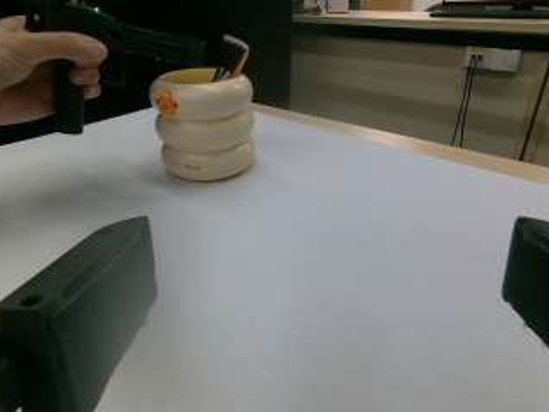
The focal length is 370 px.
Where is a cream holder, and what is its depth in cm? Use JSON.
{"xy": [205, 122], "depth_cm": 35.3}
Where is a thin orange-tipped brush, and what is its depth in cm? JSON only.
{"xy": [234, 47], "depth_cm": 36.2}
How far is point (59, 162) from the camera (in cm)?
44.1
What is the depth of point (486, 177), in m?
0.39
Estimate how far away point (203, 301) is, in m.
0.24
